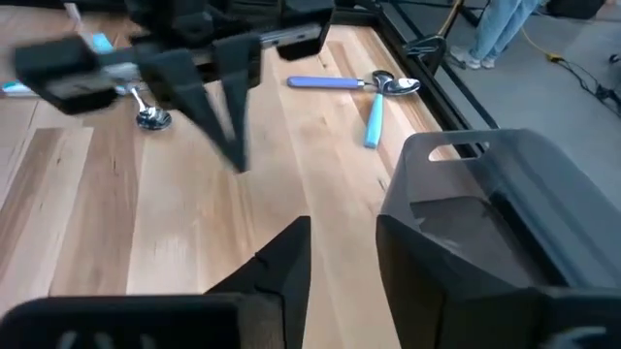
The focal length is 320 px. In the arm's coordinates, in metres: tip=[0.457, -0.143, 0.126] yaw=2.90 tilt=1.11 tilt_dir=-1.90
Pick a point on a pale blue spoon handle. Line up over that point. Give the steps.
Pale blue spoon handle: at (374, 126)
Where the gripper would land: (296, 338)
Offset right in the picture ≈ 0.072 m
Offset up in the picture ≈ 0.211 m
Picture right, in the arm's axes = (cos(yaw), sin(yaw)) = (cos(2.90), sin(2.90)) = (-0.971, 0.239)
Picture up, in the arm's axes = (-sin(yaw), cos(yaw)) = (-0.239, -0.971)
Move = offset right × picture right + offset up × picture up = 0.072 × (-0.971, 0.239) + 0.211 × (-0.239, -0.971) = (-0.120, -0.188) m
Target = tip + move = (0.457, -0.143) + (-0.120, -0.188) = (0.337, -0.331) m
Length of the move = √((-0.120)² + (-0.188)²) = 0.223 m
Lined up before moving (within 0.02 m)? 0.223 ≥ 0.02, so no
